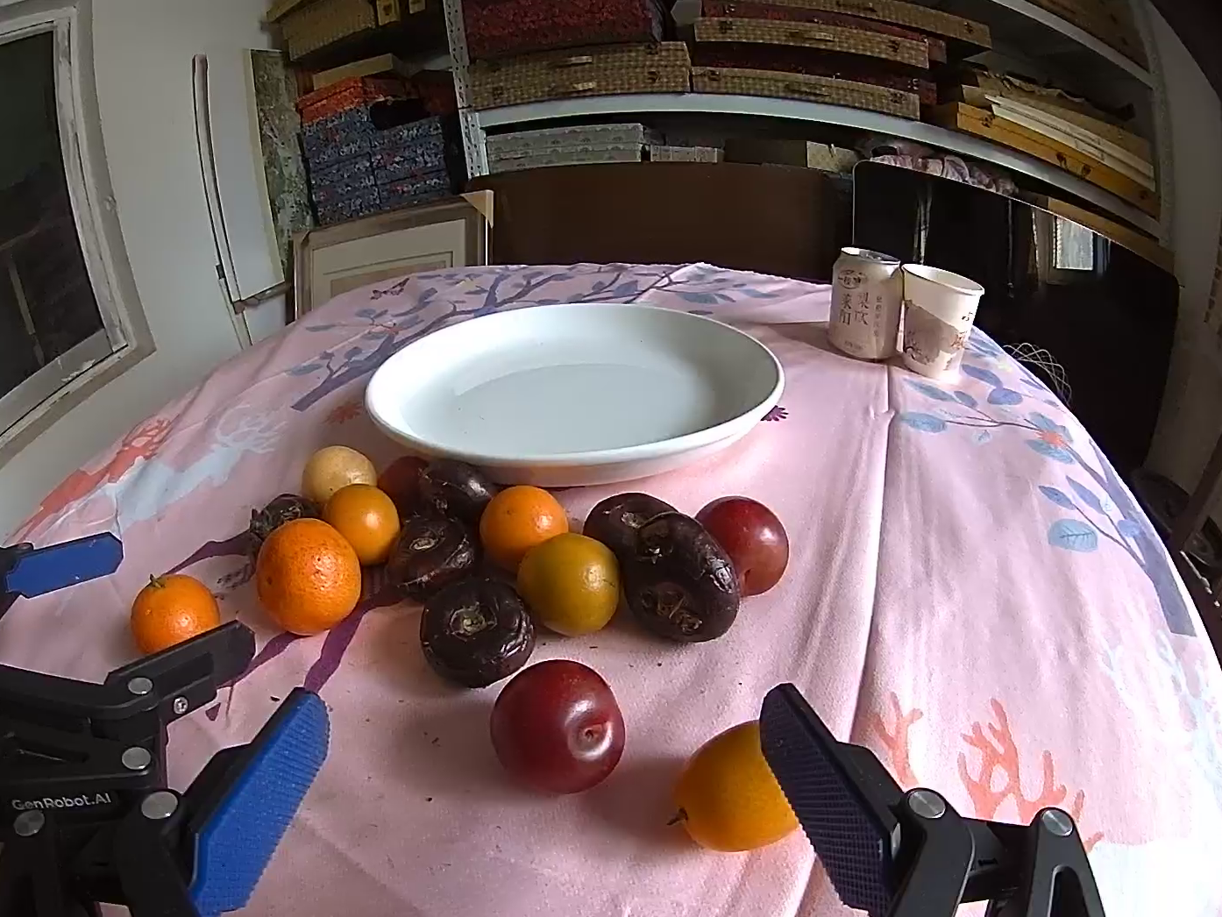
1. Loading items starting from the right side of the image, is the yellow-orange fruit at 732,789 loaded after or before the paper cup?
after
2. To drag the paper cup away from the centre of the photo, which way should it be pulled, right or left?
right
3. If you crop this photo from the top edge downward, is the yellow-orange fruit at 732,789 the last of the two to be cut away, compared with the paper cup?
yes
